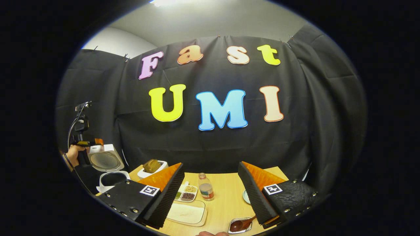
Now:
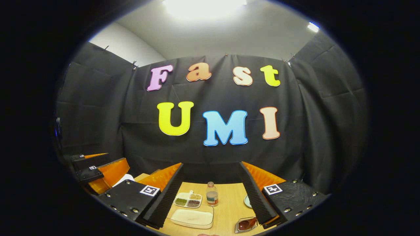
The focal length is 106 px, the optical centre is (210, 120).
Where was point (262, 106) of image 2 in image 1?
[262, 85]
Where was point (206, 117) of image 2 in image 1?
[199, 98]
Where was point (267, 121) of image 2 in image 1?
[269, 101]
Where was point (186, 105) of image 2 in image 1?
[178, 88]
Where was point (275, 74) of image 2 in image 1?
[274, 54]
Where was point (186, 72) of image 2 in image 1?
[177, 56]
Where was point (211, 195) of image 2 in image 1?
[204, 188]
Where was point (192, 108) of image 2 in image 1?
[185, 91]
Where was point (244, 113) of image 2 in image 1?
[242, 93]
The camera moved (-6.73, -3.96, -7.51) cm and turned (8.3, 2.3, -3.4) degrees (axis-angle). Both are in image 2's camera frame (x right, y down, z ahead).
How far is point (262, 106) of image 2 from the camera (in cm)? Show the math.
In image 1: (262, 85)
Lens distortion: too large to triangulate
Estimated depth ≈ 84.9 cm
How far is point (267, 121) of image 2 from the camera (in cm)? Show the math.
In image 1: (269, 101)
Lens distortion: too large to triangulate
Estimated depth ≈ 81.7 cm
